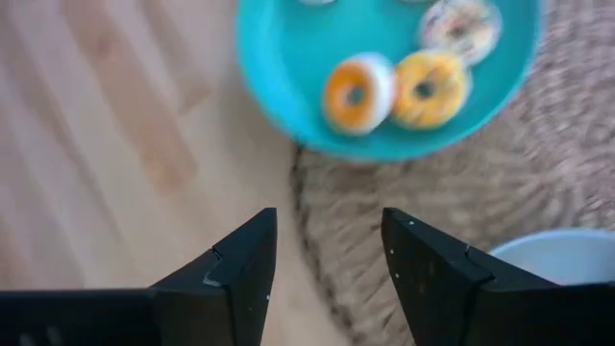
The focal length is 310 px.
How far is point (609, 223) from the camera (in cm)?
19.6
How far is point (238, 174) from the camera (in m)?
0.244
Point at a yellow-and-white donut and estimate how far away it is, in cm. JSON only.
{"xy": [359, 86], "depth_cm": 19.8}
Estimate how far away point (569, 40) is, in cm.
21.1
